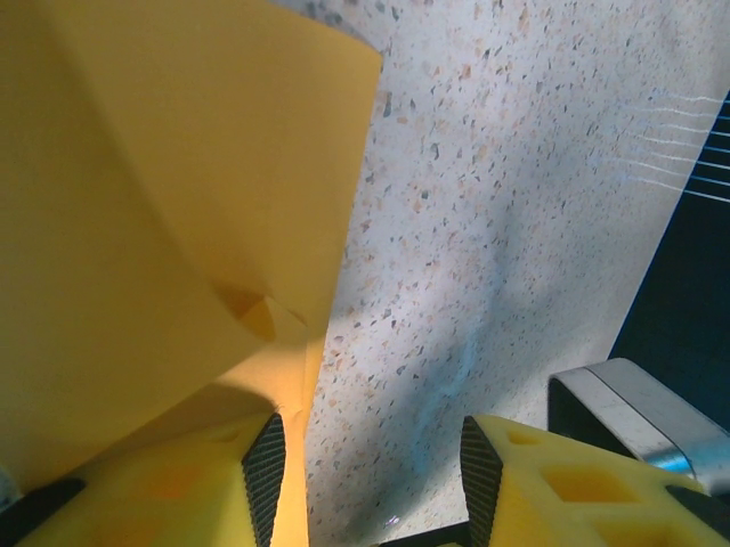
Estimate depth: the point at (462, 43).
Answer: Around 9.8 centimetres
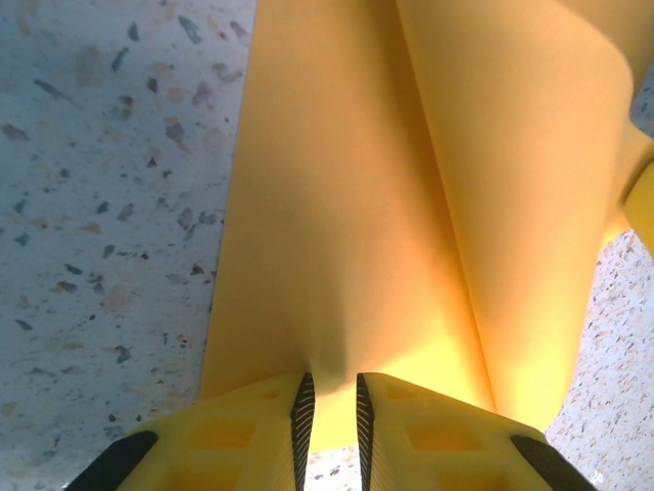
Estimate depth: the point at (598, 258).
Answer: Around 12.5 centimetres
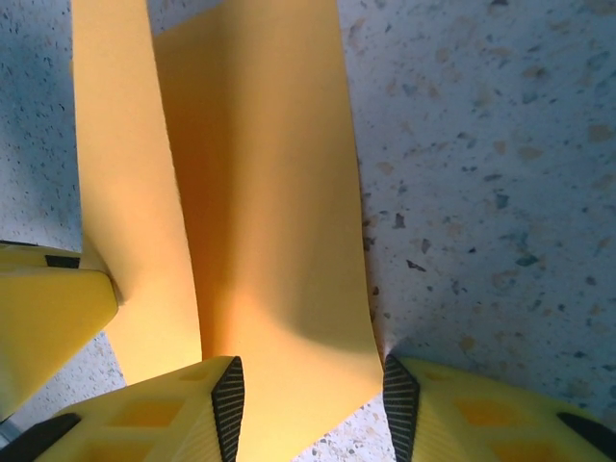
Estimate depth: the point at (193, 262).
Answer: Around 11.1 centimetres
